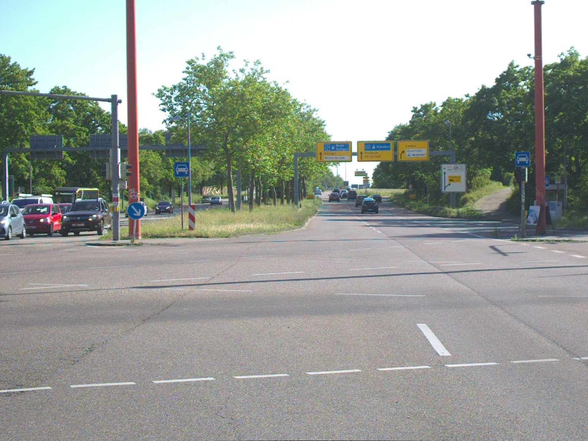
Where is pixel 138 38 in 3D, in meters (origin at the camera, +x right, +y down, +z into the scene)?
(-5.90, -6.87, 47.91)

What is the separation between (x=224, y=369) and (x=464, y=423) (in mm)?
3381

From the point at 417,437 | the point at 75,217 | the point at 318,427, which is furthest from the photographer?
the point at 75,217

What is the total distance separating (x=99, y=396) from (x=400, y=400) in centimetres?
240

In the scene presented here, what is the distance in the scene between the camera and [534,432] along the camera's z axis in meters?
8.53

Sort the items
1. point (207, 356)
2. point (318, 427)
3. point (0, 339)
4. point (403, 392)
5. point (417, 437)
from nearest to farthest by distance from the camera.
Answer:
point (417, 437) → point (318, 427) → point (403, 392) → point (207, 356) → point (0, 339)

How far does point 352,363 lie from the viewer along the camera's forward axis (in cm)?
1202

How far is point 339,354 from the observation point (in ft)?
41.8

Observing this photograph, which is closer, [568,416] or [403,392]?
[568,416]

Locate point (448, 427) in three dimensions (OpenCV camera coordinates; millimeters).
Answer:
(1073, 1431, 8727)

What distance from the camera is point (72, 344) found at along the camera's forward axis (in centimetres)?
1353

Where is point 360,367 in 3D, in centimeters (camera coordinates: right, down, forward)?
(62, 137, 1183)

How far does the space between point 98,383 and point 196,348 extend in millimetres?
2130

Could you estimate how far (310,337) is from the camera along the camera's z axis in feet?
46.5

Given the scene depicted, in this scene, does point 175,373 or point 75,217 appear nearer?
point 175,373

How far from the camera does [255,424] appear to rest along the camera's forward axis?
8877 millimetres

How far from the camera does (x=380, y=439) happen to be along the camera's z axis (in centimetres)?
826

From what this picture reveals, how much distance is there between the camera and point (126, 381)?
10948mm

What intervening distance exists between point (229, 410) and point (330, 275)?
1580cm

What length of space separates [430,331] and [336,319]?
177 centimetres

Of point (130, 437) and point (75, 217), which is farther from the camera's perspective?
point (75, 217)

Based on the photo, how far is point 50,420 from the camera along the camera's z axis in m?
9.13

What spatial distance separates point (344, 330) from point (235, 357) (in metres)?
2.77
